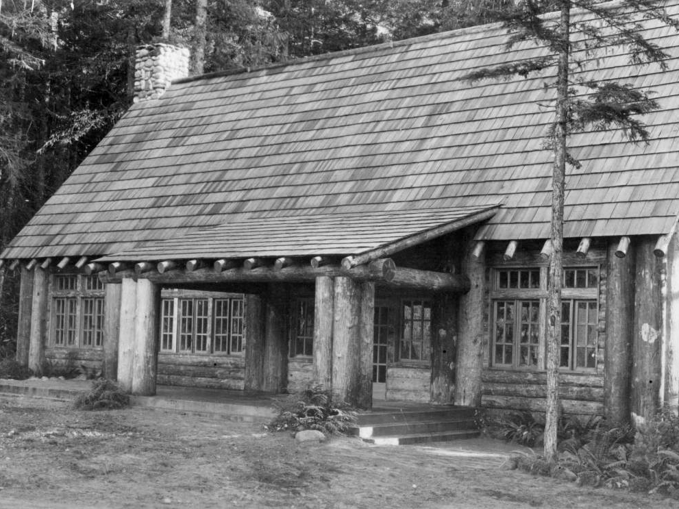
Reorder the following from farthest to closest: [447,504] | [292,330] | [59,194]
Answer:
1. [59,194]
2. [292,330]
3. [447,504]

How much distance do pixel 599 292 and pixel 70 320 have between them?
39.7 ft

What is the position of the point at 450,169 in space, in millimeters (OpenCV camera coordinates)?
(1824, -1396, 15643)

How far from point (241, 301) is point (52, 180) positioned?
598 inches

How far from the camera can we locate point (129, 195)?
65.0 ft

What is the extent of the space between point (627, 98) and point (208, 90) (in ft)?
42.6

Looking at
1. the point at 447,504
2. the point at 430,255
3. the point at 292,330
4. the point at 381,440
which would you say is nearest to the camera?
the point at 447,504

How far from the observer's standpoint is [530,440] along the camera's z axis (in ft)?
43.8

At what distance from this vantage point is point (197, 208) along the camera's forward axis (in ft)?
59.3

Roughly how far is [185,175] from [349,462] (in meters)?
10.2

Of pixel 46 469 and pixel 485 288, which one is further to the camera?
pixel 485 288

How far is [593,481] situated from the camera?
10019 mm

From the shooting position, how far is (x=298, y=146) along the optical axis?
18.3 meters

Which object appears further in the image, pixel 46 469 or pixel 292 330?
pixel 292 330

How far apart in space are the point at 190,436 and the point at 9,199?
17.6m

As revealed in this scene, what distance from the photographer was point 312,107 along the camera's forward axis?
63.5ft

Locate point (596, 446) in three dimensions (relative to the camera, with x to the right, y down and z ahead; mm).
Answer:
(3133, 2339, 11594)

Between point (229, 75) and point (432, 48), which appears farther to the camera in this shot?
point (229, 75)

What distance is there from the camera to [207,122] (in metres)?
20.9

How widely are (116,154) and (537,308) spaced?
1138 centimetres

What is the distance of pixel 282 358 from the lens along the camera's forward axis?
17.3 meters

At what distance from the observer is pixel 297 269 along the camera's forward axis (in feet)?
43.0

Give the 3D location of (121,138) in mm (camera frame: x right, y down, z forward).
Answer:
(-5091, -2722, 22305)
